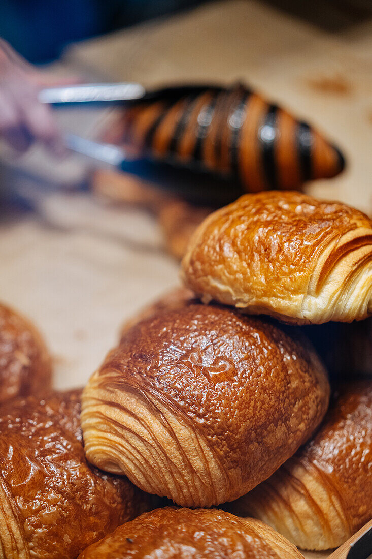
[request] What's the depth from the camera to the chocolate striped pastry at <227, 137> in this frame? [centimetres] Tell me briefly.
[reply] Its depth is about 46.9 centimeters.
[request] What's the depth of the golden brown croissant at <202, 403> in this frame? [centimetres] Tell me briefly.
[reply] Roughly 28.2 centimeters from the viewpoint.
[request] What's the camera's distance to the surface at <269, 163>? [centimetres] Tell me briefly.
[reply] I'd estimate 46.3 centimeters.
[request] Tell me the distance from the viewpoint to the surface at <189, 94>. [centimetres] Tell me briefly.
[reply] I'd estimate 50.4 centimeters.
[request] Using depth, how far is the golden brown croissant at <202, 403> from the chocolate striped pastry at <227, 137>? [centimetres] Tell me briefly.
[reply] ~23.3 centimeters
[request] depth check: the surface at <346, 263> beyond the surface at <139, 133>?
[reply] No
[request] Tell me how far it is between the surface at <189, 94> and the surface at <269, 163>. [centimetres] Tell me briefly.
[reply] That's roughly 8.4 centimeters.
